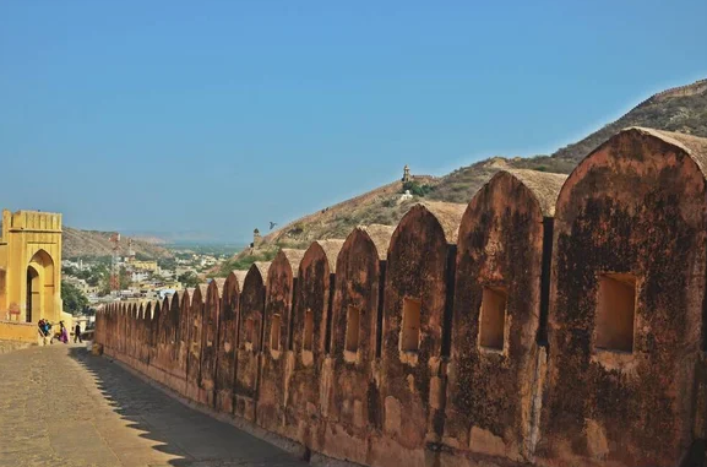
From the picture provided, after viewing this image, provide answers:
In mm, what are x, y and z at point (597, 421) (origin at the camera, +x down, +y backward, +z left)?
(1167, -5433, -1517)

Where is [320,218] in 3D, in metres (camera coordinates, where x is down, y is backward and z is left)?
(-1.29, -76.88, 2.91)

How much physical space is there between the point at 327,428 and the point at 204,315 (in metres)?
5.74

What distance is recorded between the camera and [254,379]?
1190cm

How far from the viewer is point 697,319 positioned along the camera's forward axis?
478cm

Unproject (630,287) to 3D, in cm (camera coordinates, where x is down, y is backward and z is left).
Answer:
(34, -558, -177)

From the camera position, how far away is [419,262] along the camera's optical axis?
7675 millimetres

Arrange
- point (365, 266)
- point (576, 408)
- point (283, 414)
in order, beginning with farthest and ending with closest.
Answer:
point (283, 414) → point (365, 266) → point (576, 408)

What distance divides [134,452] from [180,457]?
72cm

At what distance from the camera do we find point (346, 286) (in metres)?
9.14

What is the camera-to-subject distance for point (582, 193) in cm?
578

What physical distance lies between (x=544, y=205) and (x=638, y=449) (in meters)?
1.87

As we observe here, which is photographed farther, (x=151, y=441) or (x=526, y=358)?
(x=151, y=441)

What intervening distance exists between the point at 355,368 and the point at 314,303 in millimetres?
1369

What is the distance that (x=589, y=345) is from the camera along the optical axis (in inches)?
221

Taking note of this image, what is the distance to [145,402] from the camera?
16074 mm

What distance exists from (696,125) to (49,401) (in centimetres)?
4148

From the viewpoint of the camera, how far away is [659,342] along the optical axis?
5.01 metres

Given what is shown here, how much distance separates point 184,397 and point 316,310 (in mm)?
6819

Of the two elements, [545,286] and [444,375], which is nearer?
[545,286]

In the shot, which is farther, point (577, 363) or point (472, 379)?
point (472, 379)

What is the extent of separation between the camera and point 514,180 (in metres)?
6.44

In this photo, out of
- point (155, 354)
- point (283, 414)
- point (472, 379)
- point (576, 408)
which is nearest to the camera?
point (576, 408)
